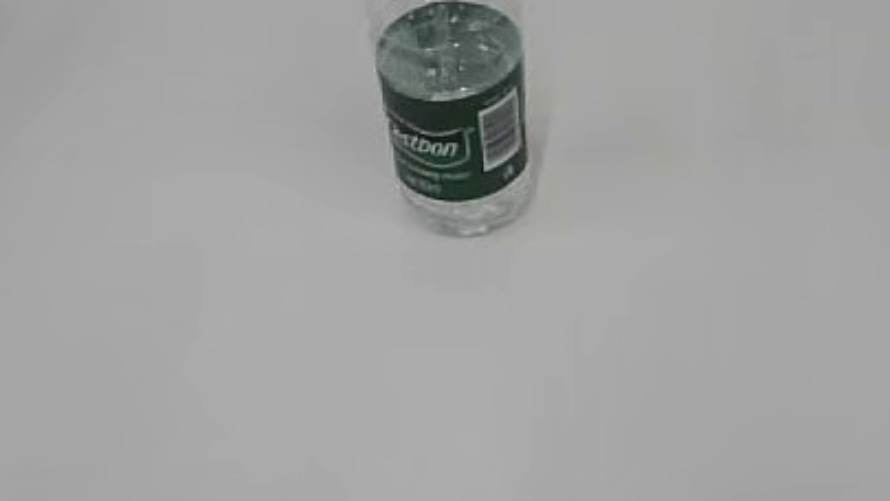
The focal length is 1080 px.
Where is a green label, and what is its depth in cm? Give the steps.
Pixel: (460, 150)
Edges: (391, 144), (524, 129)
Size in pixels = √((524 - 391)² + (144 - 129)²) = 134 px
Real size ≈ 5.5 cm
Distance from the camera = focal length × real size / size in pixels = 1080 × 5.5 / 134 = 44.3 cm
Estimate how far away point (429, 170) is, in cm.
44.1
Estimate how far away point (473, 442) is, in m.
0.408
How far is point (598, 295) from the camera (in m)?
0.449
